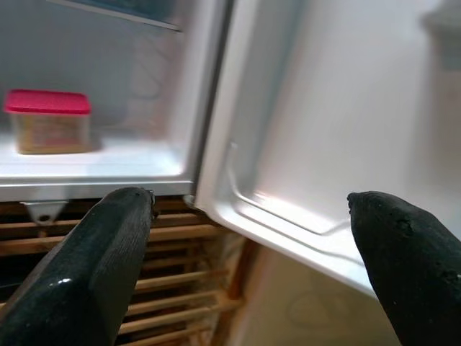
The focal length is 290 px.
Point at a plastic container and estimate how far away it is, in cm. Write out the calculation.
Position in the image: (46, 122)
Opposite edges: (48, 91), (48, 153)
Span in the image = 153 - 91 = 62 px
True span ~ 8.2 cm
Depth = focal length * true span / span in the image = 290 * 8.2 / 62 = 38.4 cm
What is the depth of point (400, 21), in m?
0.23
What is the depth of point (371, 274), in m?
0.09
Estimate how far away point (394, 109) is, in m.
0.25
